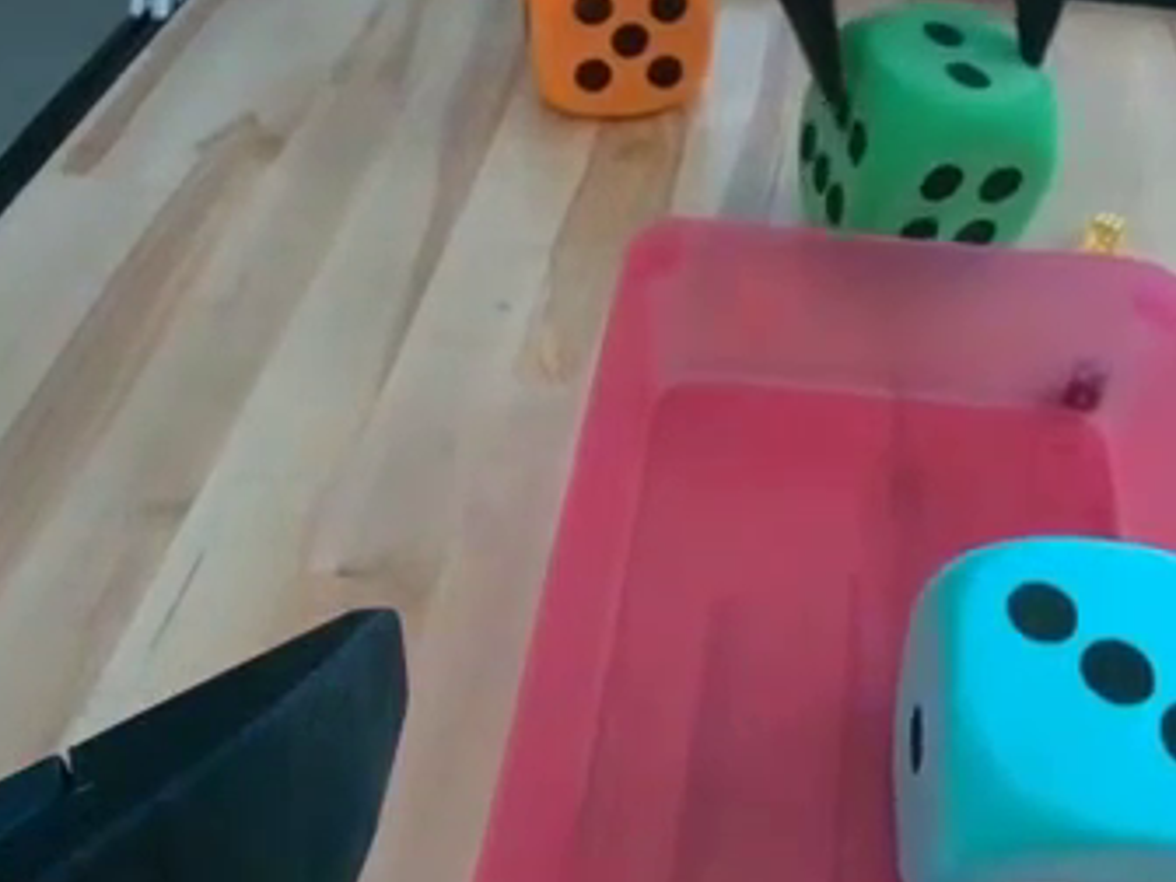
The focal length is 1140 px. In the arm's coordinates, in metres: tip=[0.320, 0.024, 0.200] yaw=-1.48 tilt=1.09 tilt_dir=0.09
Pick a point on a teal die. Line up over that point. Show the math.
Teal die: pixel (1086, 827)
Going straight down, the gripper lands: below the image
Gap right in the image ≈ 0.062 m
Gap up in the image ≈ 0.045 m
Image right, in the arm's axes = (cos(yaw), sin(yaw)) = (cos(-1.48), sin(-1.48)) = (0.091, -0.996)
Image up, in the arm's axes = (-sin(yaw), cos(yaw)) = (0.996, 0.091)
Move = gap right × image right + gap up × image up = 0.062 × (0.091, -0.996) + 0.045 × (0.996, 0.091) = (0.050, -0.058) m
Goal = tip + move = (0.320, 0.024) + (0.050, -0.058) = (0.370, -0.034) m
Length of the move = √(0.050² + (-0.058)²) = 0.077 m
Lined up before the move (within 0.02 m)? 0.077 ≥ 0.02, so no
